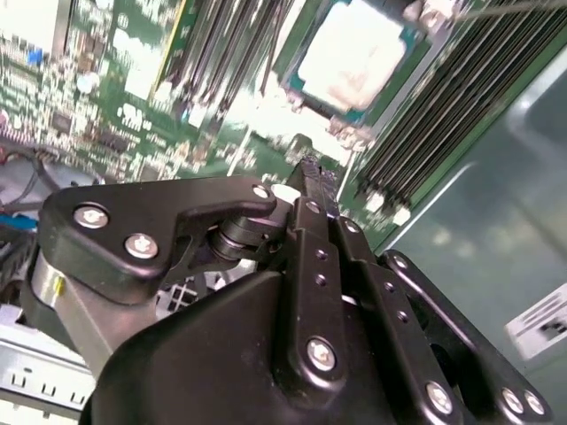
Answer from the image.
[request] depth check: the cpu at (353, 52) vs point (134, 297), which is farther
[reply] cpu at (353, 52)
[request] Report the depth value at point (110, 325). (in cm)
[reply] 6.5
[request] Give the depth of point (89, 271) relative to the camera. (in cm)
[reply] 6.6
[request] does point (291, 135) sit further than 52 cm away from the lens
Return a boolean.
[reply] false
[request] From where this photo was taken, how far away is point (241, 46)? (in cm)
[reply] 17.9
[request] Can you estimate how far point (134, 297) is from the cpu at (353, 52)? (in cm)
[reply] 15.6
